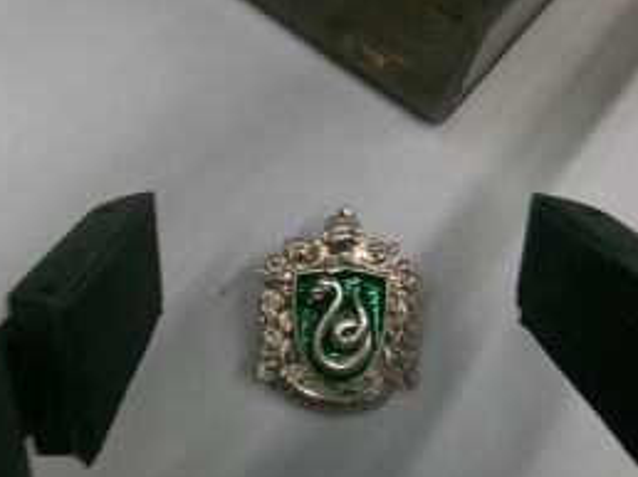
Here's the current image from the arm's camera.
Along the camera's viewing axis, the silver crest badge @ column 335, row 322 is 0.108 m out.
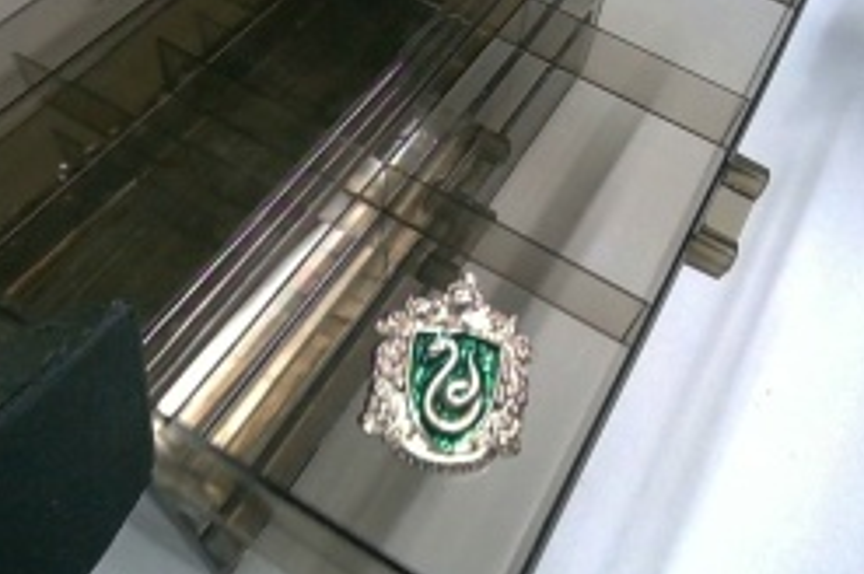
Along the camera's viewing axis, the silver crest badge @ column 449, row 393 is 0.150 m out.
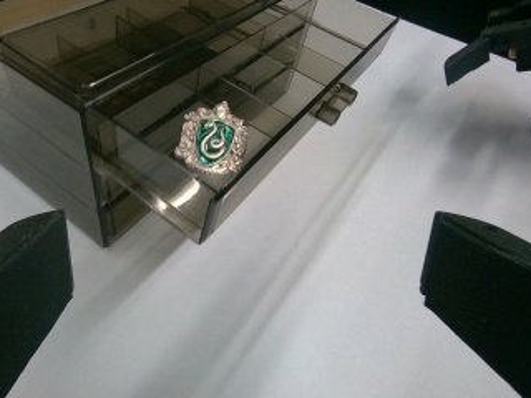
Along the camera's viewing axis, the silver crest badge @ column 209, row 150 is 0.172 m out.
